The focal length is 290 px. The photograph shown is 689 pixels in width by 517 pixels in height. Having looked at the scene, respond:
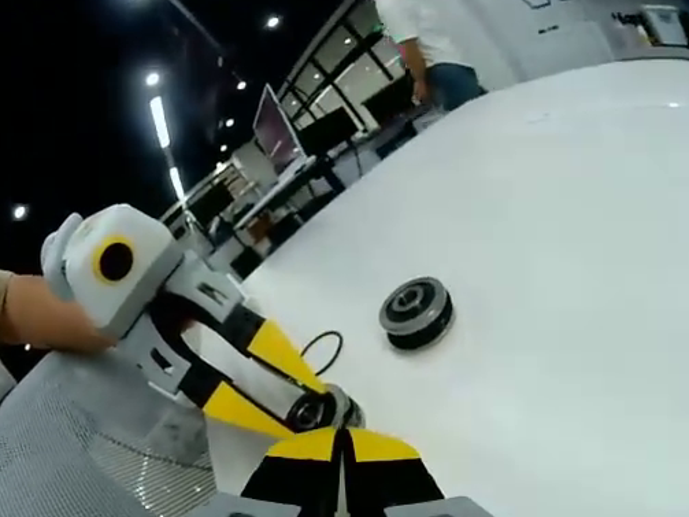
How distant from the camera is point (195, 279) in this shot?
0.555 feet

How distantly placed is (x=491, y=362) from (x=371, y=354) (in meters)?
0.08

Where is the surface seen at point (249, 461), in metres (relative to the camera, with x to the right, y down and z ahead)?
(-0.062, 0.130, 0.147)

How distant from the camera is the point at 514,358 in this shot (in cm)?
10.8

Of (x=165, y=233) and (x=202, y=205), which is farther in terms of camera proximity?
(x=202, y=205)

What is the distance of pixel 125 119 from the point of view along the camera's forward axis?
2.13m

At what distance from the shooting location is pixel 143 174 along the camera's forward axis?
10.688 ft

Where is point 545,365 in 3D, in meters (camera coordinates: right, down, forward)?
(0.085, 0.043, 0.094)

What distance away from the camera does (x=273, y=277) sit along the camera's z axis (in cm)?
45.8

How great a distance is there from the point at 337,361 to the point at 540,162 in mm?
270

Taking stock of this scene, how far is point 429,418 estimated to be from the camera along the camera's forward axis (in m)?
0.11

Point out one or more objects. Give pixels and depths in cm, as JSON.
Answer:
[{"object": "wheel", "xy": [314, 410], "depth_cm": 13.1}]

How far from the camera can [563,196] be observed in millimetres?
171

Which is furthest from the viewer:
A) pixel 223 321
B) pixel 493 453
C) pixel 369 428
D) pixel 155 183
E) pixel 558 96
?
pixel 155 183

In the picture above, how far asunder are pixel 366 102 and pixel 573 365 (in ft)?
11.20

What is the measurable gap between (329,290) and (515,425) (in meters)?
0.22

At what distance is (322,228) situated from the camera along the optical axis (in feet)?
1.72

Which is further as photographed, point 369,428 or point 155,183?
point 155,183
